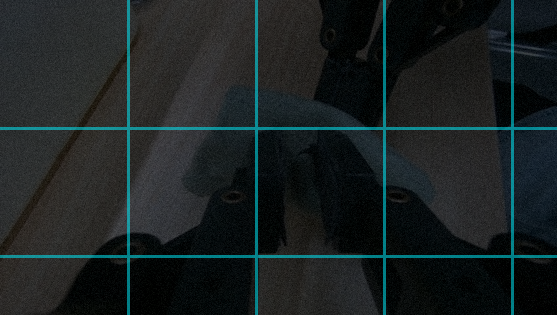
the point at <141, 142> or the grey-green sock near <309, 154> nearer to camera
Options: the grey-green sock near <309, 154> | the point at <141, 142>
the grey-green sock near <309, 154>
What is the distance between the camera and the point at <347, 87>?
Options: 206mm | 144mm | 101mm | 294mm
101mm
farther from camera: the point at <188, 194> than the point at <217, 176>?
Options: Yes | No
Yes
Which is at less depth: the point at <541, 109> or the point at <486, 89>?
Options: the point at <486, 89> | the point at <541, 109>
the point at <486, 89>
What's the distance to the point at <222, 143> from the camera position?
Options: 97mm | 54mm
97mm
